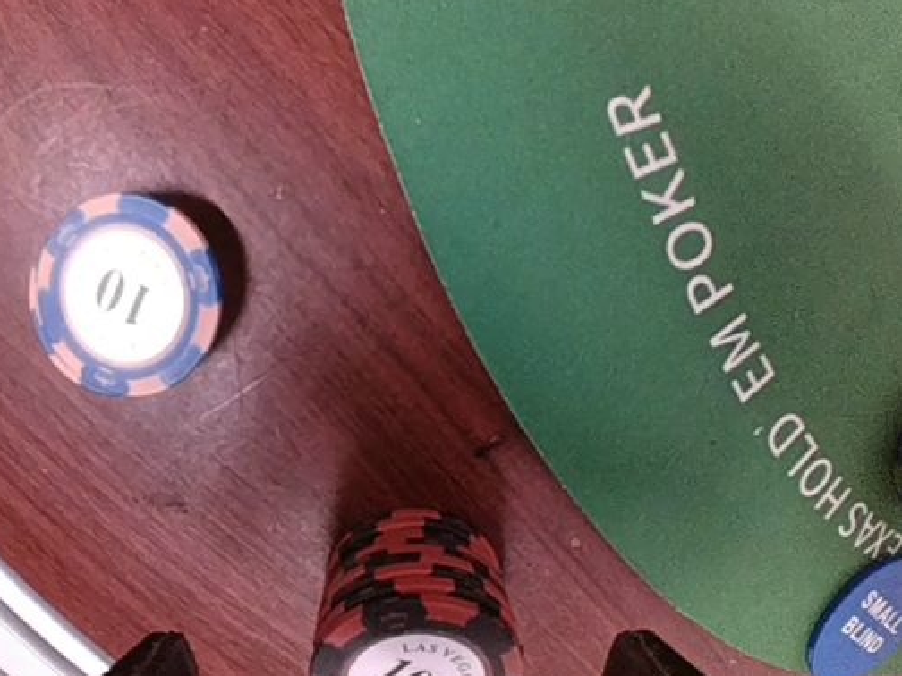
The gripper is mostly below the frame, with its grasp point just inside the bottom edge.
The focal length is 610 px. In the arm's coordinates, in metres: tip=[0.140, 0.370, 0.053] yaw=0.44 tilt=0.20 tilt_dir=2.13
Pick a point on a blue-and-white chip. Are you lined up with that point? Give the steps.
Blue-and-white chip: pixel (124, 292)
Where the gripper would land: (400, 651)
Offset right in the image: about -0.052 m
Offset up in the image: about 0.061 m
Image right, in the arm's axes = (cos(yaw), sin(yaw)) = (cos(0.44), sin(0.44)) = (0.905, 0.426)
Image up, in the arm's axes = (-sin(yaw), cos(yaw)) = (-0.426, 0.905)
Move = offset right * image right + offset up * image up = -0.052 * (0.905, 0.426) + 0.061 * (-0.426, 0.905) = (-0.073, 0.033) m
New position = tip + move = (0.140, 0.370) + (-0.073, 0.033) = (0.067, 0.403) m
Distance to move = sqrt((-0.073)^2 + 0.033^2) = 0.080 m
Lined up (within 0.02 m)? 0.080 >= 0.02, so no
